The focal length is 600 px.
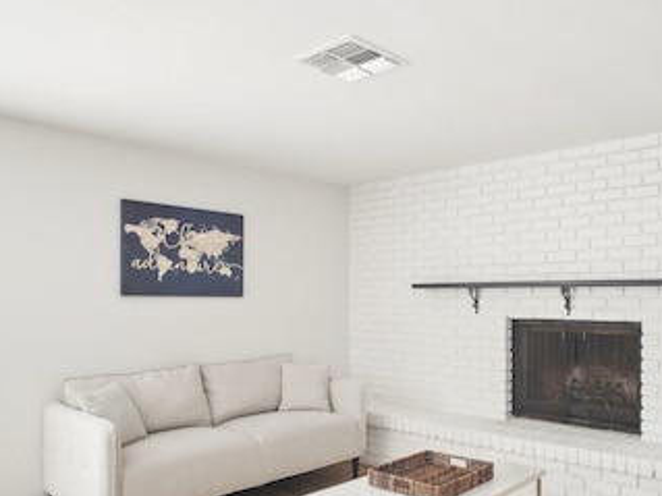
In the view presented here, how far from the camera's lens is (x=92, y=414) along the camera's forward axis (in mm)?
3389

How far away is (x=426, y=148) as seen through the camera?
4.13m

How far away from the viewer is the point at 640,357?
365 centimetres

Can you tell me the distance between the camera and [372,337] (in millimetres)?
5229

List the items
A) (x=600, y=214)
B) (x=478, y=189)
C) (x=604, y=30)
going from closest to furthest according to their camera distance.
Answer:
(x=604, y=30) < (x=600, y=214) < (x=478, y=189)

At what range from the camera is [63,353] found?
3.79 m

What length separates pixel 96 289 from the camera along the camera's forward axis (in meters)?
3.96

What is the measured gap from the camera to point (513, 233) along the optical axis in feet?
14.1

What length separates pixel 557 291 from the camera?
13.1 ft

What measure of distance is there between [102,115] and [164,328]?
1471 mm

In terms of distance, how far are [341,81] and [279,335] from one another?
99.4 inches

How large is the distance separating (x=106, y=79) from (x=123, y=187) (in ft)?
4.01

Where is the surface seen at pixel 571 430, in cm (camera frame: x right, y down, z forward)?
(162, 123, 383)

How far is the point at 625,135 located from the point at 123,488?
3549 millimetres

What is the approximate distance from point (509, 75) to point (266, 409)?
2854 millimetres

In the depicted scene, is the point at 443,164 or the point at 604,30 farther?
the point at 443,164

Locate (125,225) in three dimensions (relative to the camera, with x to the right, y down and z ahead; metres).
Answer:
(-1.31, -0.13, 4.10)

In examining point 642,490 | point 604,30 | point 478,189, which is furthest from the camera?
point 478,189

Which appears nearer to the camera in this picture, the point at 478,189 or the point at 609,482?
the point at 609,482

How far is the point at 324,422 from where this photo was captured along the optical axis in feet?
13.5

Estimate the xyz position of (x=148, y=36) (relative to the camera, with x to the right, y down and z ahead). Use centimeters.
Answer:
(-70, -82, 251)

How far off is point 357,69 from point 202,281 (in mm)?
2270
